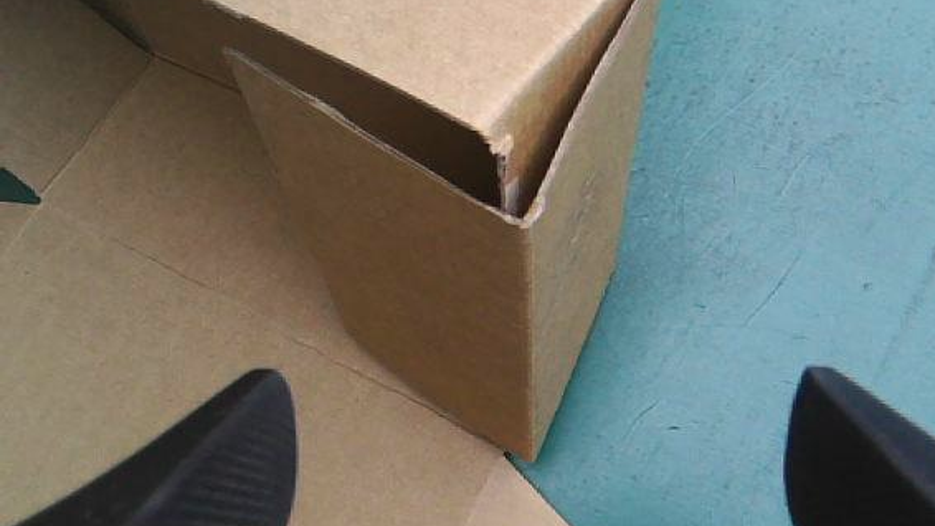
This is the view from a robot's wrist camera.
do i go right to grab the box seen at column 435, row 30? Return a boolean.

False

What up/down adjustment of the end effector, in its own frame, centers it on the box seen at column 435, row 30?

45 millimetres up

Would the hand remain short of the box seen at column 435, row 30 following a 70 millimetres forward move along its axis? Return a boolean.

True

